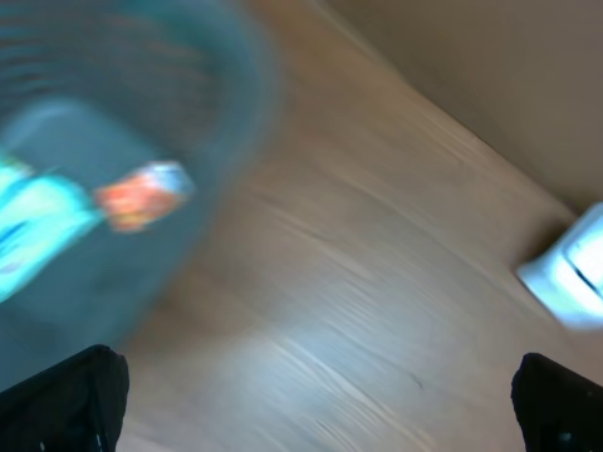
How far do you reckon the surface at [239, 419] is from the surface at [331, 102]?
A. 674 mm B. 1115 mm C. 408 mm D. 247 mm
C

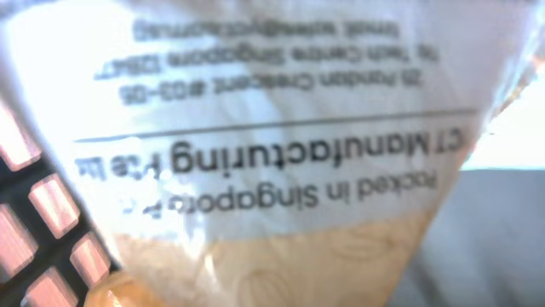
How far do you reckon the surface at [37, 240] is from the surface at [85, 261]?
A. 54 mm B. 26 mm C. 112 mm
B

